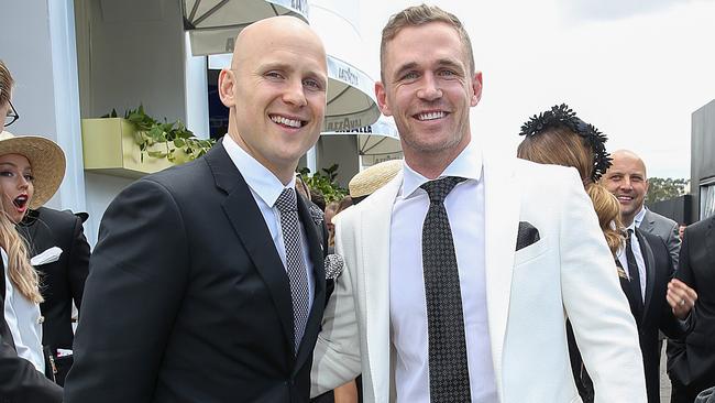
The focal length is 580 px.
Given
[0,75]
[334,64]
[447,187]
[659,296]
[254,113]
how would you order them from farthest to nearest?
[334,64]
[659,296]
[0,75]
[447,187]
[254,113]

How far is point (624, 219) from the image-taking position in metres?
4.01

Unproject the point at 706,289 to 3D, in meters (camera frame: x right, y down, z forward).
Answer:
(1.73, 0.43, 2.90)

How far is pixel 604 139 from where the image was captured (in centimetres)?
258

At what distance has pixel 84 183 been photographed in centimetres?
514

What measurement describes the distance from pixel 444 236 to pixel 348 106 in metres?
10.1

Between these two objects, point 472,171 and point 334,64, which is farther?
point 334,64

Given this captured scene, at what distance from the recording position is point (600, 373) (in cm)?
170

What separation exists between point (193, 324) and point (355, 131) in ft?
48.1

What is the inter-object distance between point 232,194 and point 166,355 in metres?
0.43

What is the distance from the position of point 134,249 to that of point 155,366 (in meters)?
0.29

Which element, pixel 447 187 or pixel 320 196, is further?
pixel 320 196

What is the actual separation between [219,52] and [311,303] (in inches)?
240

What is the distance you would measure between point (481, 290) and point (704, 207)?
31.1ft

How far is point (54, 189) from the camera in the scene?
316 cm

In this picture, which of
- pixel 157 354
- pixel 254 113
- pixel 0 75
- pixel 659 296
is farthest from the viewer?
pixel 659 296

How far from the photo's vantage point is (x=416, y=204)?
2.02m

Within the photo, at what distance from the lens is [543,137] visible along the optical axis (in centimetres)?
259

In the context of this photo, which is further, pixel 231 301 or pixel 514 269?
pixel 514 269

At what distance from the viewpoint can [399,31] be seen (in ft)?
6.53

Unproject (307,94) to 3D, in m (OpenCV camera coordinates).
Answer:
(-0.15, -0.31, 1.71)

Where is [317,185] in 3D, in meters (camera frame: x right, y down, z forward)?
(-0.70, -0.28, 10.21)

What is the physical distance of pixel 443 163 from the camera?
6.52ft
